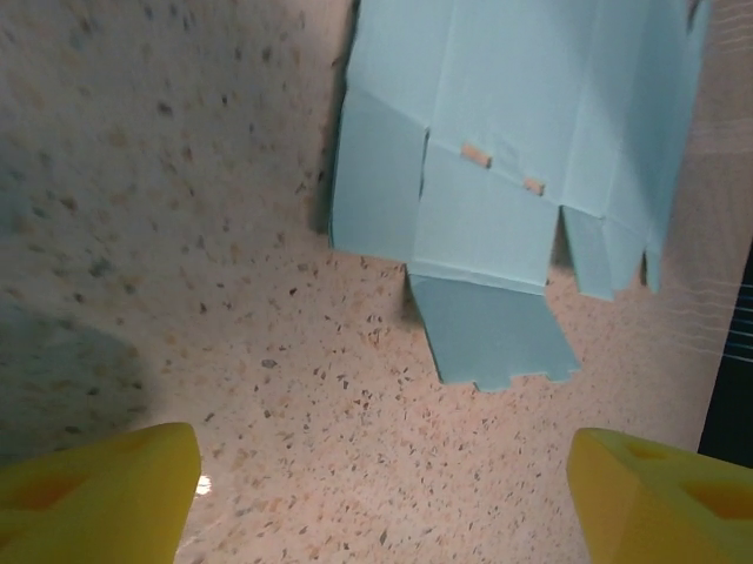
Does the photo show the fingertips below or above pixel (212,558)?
above
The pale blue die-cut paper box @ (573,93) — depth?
21.6 cm
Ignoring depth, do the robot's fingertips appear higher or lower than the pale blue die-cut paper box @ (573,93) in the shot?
lower
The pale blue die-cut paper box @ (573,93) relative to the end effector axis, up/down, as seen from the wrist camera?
5.4 cm up
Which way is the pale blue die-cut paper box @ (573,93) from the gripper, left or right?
right
